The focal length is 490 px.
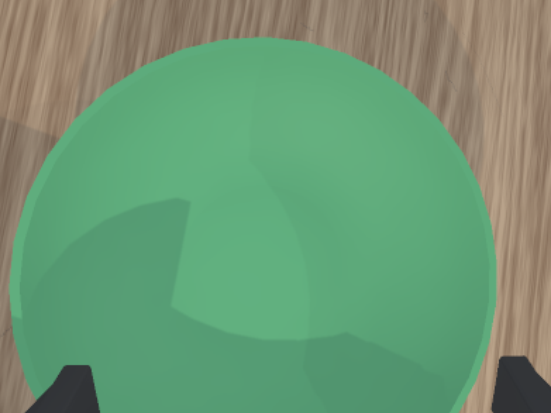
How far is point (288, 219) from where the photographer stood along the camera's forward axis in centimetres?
20.6

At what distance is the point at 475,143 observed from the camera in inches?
8.75

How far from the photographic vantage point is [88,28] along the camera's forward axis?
0.667ft

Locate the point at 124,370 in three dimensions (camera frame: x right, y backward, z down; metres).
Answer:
(-0.054, -0.183, 0.059)

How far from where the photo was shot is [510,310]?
220 mm

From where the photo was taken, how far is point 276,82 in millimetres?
185

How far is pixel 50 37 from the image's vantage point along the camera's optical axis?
0.660 ft

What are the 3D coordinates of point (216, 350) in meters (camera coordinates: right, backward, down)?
(-0.023, -0.199, 0.057)

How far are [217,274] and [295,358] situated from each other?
47 mm

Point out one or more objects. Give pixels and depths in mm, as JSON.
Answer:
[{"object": "bowl", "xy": [257, 262], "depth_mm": 203}]

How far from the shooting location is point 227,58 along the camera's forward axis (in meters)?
0.173

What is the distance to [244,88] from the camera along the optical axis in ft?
0.610
